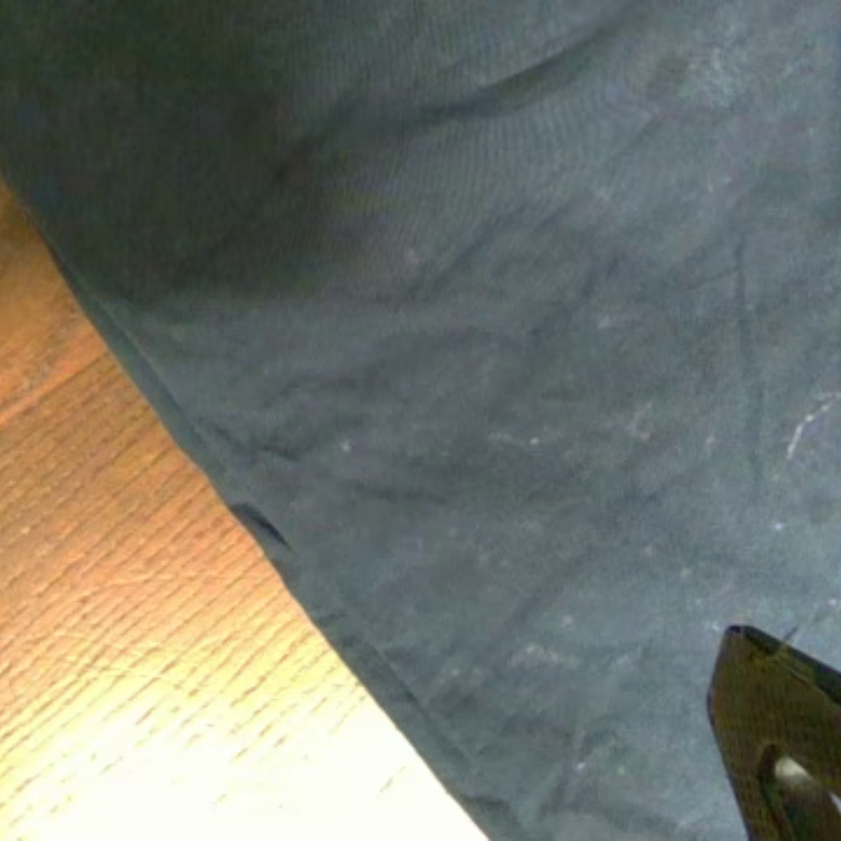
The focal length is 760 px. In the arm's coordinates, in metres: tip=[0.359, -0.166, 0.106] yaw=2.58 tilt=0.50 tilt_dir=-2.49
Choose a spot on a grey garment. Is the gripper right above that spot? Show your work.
Grey garment: pixel (580, 283)
Spot straight below the gripper: (255, 563)
Offset right in the image ≈ 0.087 m
Offset up in the image ≈ 0.077 m
Image right, in the arm's axes = (cos(yaw), sin(yaw)) = (cos(2.58), sin(2.58)) = (-0.846, 0.533)
Image up, in the arm's axes = (-sin(yaw), cos(yaw)) = (-0.533, -0.846)
Move = offset right × image right + offset up × image up = 0.087 × (-0.846, 0.533) + 0.077 × (-0.533, -0.846) = (-0.115, -0.019) m
New position = tip + move = (0.359, -0.166) + (-0.115, -0.019) = (0.244, -0.185) m
Distance to move = √((-0.115)² + (-0.019)²) = 0.117 m
Lined up (within 0.02 m)? 0.117 ≥ 0.02, so no
